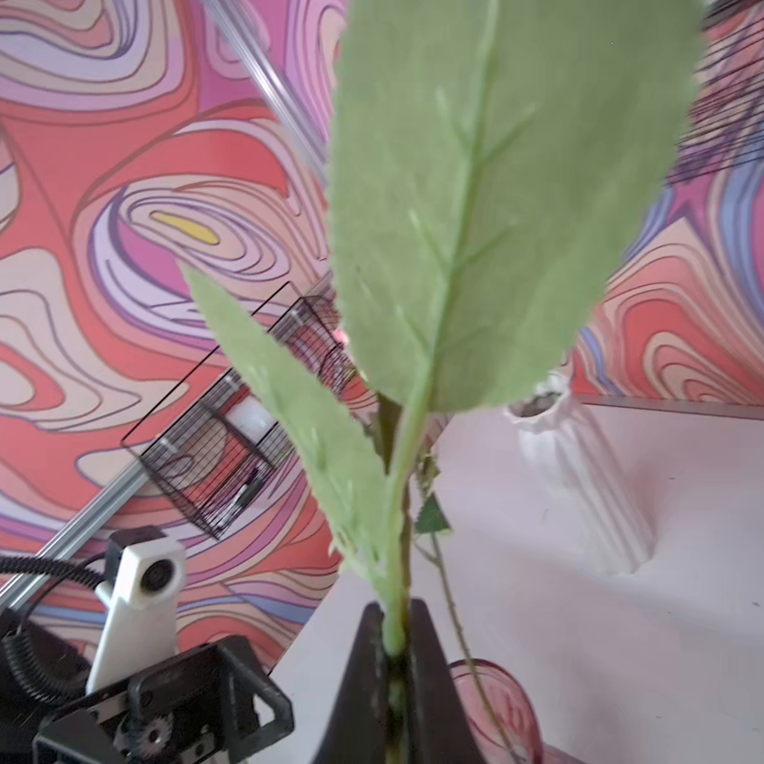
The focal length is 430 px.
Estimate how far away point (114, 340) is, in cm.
63.6
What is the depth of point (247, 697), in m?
0.276
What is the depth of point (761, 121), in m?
0.391
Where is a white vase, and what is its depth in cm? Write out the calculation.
Pixel: (564, 447)
Endpoints: (548, 493), (617, 460)
Apparent size = √((617 - 548)² + (493 - 460)²) = 76 px
Actual size ≈ 7.6 cm
Depth = focal length · actual size / apparent size = 430 · 7.6 / 76 = 43.0 cm
